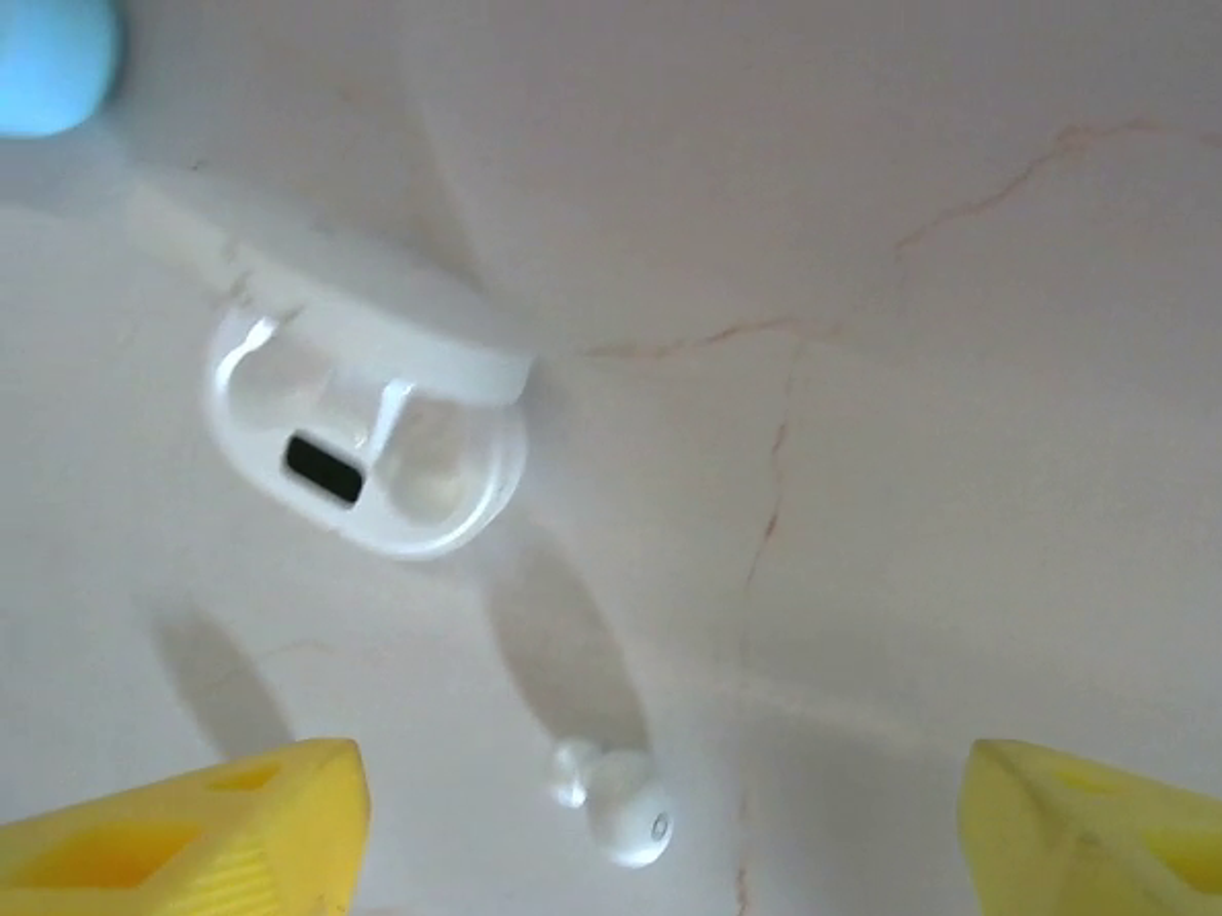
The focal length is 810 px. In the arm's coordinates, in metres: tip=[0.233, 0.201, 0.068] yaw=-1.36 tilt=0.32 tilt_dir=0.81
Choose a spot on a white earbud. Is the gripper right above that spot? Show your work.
White earbud: at (619, 789)
Going straight down, the gripper lands at: (720, 613)
Gap right in the image ≈ -0.017 m
Gap up in the image ≈ -0.032 m
Image right, in the arm's axes = (cos(yaw), sin(yaw)) = (cos(-1.36), sin(-1.36)) = (0.209, -0.978)
Image up, in the arm's axes = (-sin(yaw), cos(yaw)) = (0.978, 0.209)
Move = gap right × image right + gap up × image up = -0.017 × (0.209, -0.978) + (-0.032) × (0.978, 0.209) = (-0.035, 0.010) m
Target = tip + move = (0.233, 0.201) + (-0.035, 0.010) = (0.198, 0.211) m
Length of the move = √((-0.035)² + 0.010²) = 0.036 m
Lined up (within 0.02 m)? 0.036 ≥ 0.02, so no
